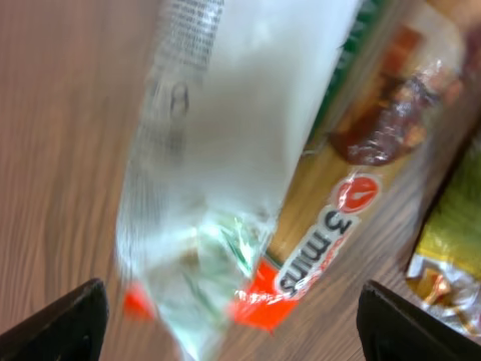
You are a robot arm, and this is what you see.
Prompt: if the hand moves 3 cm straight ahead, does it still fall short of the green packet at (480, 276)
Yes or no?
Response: yes

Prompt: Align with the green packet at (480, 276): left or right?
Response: right

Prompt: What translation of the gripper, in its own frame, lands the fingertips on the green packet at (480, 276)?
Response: right by 11.7 cm, down by 3.4 cm and forward by 4.8 cm

